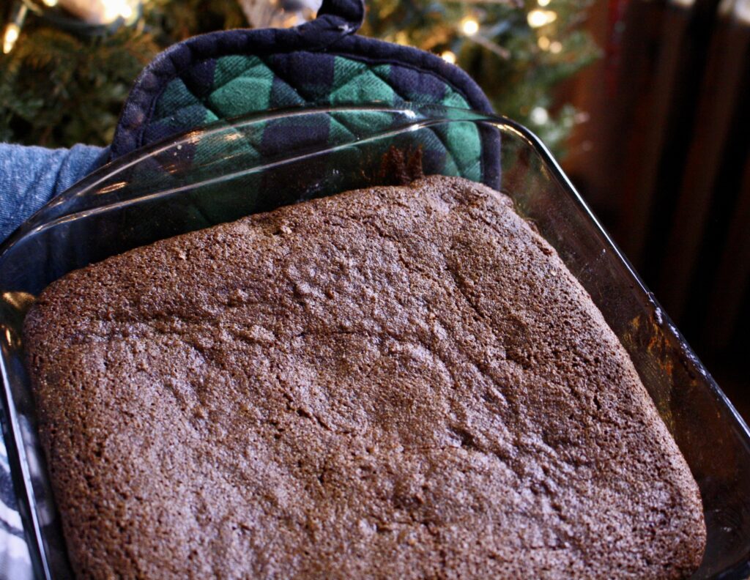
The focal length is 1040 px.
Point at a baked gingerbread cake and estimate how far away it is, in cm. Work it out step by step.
Position in the image: (355, 403)
Endpoints: (30, 371), (676, 445)
Size in the image = sqrt((676 - 30)**2 + (445 - 371)**2) = 650 px
Physical size ~ 20.5 cm
Depth = focal length * physical size / size in the image = 1040 * 20.5 / 650 = 32.8 cm
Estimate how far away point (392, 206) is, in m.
0.36
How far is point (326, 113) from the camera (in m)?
0.37
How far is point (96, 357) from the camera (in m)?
0.33
